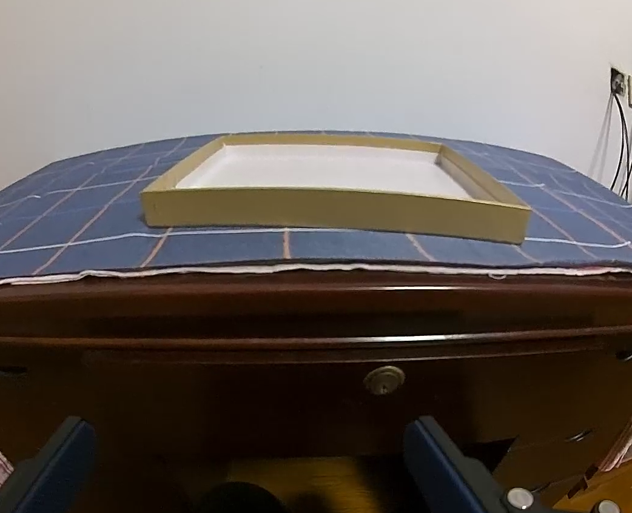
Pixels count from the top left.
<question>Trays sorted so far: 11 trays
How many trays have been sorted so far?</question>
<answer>11 trays</answer>
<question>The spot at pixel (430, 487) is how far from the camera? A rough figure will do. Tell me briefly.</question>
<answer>It's 9 centimeters away.</answer>
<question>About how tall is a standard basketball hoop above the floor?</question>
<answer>About 3 metres (10 feet)</answer>
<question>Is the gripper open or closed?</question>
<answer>It is open.</answer>
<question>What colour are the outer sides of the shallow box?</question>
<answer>Yellowish tan</answer>
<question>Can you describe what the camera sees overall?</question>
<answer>A shallow, empty box or lid with a white inside sits on a checked cloth covering a dark wooden piece of furniture. Behind it is a plain pale wall, with some cables hanging from a socket on the right. Two dark gripper fingers show at the bottom of the view.</answer>
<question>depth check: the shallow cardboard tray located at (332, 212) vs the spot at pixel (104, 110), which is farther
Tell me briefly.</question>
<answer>The spot at pixel (104, 110) is more distant.</answer>
